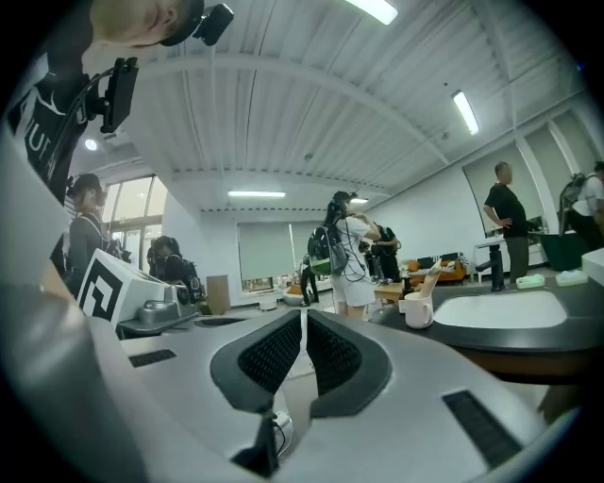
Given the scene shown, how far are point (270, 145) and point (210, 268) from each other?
357.8 centimetres

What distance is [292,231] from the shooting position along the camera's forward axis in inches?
189.57

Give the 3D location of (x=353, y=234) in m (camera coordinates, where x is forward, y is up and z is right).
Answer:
(1.143, 0.057, 0.425)

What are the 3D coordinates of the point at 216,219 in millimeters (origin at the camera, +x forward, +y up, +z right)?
(3984, 677, -2633)

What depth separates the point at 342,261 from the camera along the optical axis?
1093 millimetres

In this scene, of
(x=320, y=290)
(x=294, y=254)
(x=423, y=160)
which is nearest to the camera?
(x=423, y=160)

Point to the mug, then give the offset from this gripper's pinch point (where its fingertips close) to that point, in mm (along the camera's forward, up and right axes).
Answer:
(417, 308), offset (216, -139, 339)

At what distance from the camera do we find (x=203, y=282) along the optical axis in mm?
3539

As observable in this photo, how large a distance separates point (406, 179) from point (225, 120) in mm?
4449

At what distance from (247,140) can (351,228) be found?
2015 millimetres

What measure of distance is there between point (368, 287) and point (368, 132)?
7.780 ft

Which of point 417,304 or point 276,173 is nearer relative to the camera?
point 417,304

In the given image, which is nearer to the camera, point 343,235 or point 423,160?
point 343,235

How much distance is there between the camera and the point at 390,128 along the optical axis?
1766 millimetres

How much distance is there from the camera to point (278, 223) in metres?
4.717

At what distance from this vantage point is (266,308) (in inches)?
131.92

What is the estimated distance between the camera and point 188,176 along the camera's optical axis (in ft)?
7.000

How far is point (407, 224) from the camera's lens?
367.3 cm
